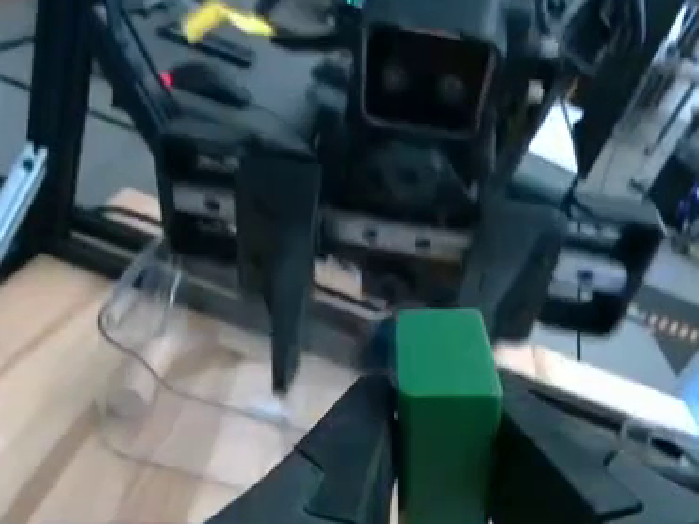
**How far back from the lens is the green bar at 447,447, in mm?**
86

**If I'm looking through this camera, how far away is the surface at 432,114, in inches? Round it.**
9

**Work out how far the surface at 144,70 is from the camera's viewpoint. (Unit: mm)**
526

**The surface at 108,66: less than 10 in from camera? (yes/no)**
no

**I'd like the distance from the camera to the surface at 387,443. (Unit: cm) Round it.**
8

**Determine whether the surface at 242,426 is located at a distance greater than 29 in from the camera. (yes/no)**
no

